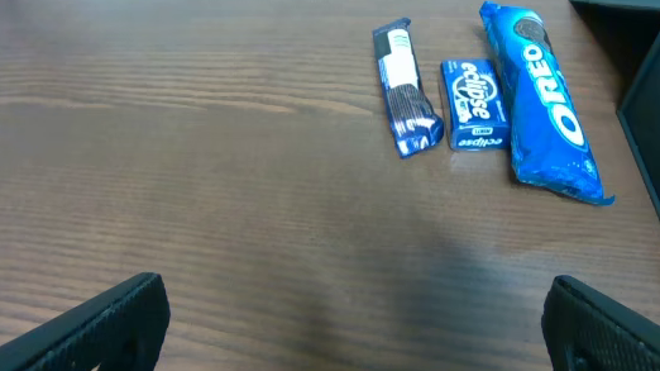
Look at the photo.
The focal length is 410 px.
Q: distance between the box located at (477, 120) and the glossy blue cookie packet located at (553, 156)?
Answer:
Roughly 5.5 centimeters
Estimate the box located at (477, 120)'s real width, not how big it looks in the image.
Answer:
Roughly 4.0 centimeters
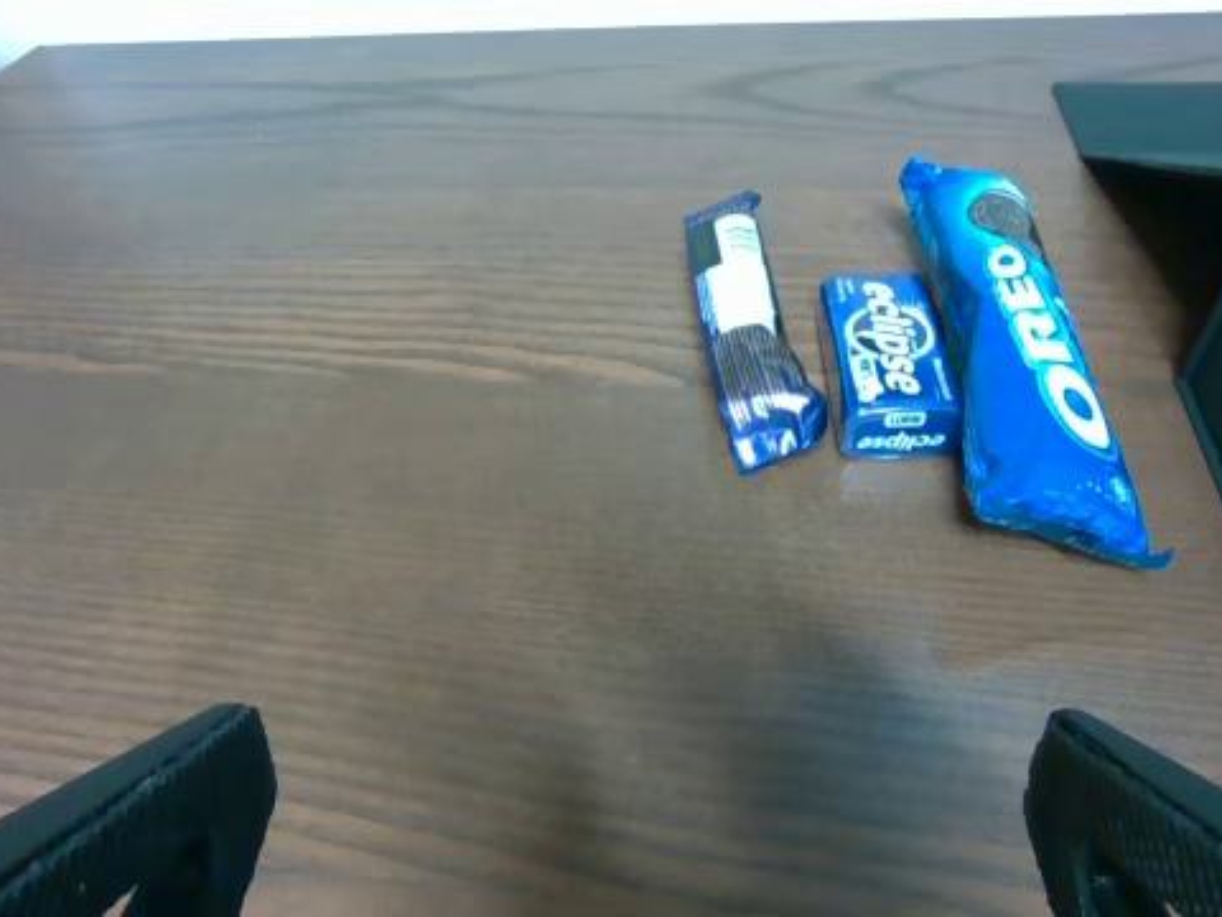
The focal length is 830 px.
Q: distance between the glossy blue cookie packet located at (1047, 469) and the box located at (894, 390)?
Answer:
Roughly 5.8 centimeters
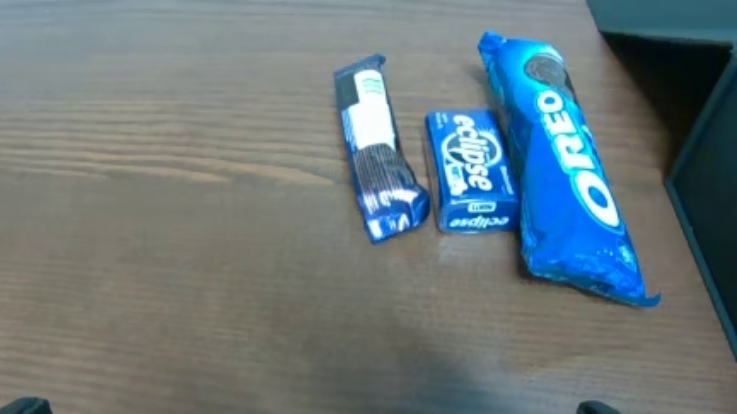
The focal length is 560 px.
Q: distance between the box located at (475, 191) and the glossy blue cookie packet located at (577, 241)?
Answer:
Roughly 5.6 centimeters
